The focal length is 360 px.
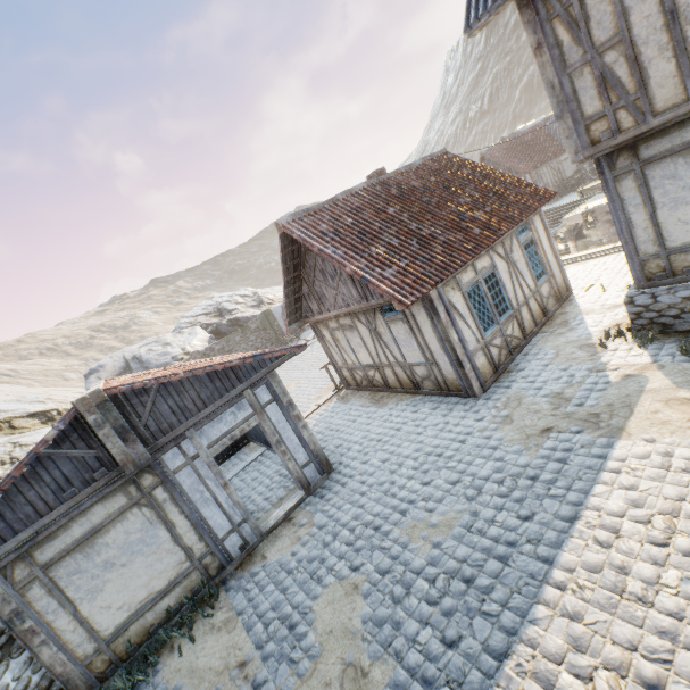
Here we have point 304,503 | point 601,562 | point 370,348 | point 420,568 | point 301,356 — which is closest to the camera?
point 601,562

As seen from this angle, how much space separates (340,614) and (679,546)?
4.41 m

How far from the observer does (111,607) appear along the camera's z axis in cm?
645

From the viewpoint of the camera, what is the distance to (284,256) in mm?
10275

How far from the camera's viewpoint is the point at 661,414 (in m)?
5.96

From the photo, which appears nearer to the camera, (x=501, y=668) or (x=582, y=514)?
(x=501, y=668)

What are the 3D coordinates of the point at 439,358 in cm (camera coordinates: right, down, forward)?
(235, 32, 917)

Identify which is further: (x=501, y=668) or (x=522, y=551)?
(x=522, y=551)

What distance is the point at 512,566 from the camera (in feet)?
16.2

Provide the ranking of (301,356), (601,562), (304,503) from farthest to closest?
1. (301,356)
2. (304,503)
3. (601,562)

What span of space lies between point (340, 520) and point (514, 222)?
884 cm

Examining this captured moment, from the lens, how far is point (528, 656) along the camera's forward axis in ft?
13.1

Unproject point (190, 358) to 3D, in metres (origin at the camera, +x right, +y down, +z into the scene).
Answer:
(-10.96, 0.92, 25.55)

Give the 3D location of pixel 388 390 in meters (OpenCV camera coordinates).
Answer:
(1.35, 1.42, 11.59)

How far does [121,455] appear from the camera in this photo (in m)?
6.40

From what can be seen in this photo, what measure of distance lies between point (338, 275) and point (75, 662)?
30.1 ft

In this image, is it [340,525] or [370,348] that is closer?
[340,525]

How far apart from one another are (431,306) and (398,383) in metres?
3.40

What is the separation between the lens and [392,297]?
7.80 meters

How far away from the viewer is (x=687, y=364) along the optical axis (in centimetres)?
665

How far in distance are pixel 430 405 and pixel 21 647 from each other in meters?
8.96

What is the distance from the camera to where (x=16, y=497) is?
582cm

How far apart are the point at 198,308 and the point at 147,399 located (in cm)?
3444
